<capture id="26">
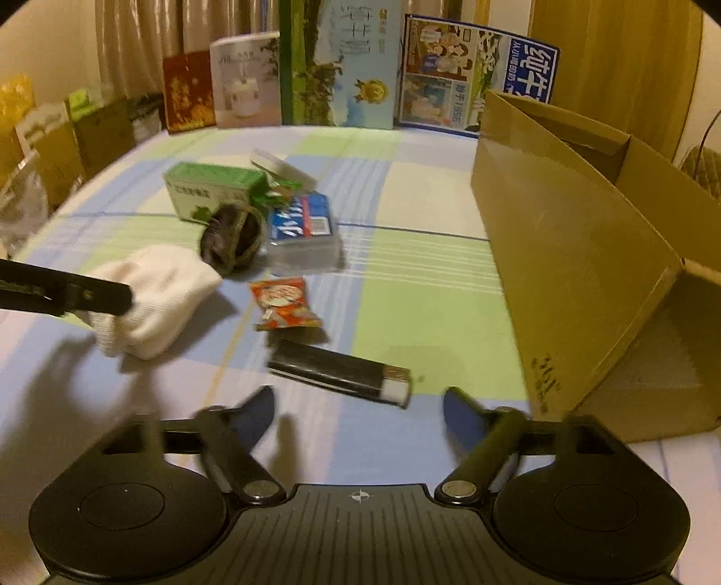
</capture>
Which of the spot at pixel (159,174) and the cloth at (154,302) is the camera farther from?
That would be the spot at pixel (159,174).

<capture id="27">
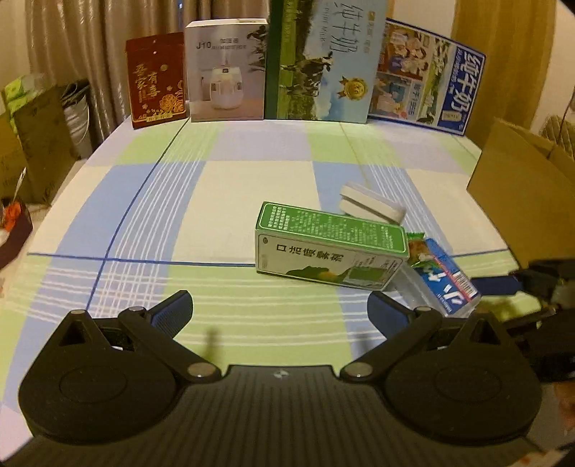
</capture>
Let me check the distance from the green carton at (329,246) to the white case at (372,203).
Just about 65 millimeters.

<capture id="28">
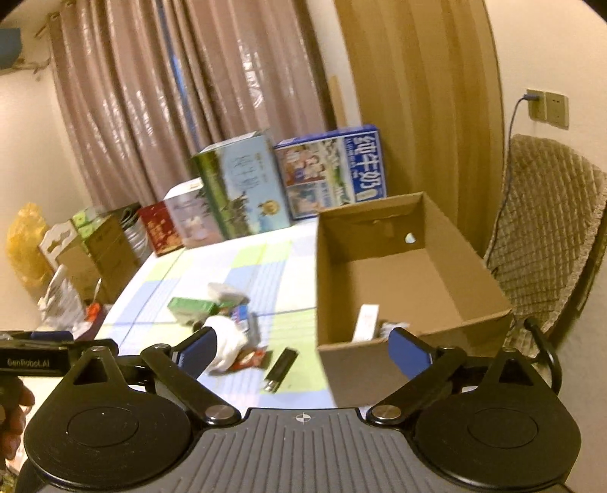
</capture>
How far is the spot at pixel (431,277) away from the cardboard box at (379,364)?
283 millimeters

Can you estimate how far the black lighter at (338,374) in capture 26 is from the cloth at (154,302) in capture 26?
About 119 millimeters.

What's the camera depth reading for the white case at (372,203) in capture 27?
Somewhere near 220 millimeters.

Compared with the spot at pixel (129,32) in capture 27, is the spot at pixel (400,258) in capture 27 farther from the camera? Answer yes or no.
No

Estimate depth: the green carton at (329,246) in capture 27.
Roughly 187 millimeters.

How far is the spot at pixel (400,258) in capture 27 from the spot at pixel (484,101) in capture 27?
About 741 millimeters, straight-line.

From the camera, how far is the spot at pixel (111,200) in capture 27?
280 millimeters.

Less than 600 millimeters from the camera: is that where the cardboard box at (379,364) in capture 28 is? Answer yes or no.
Yes

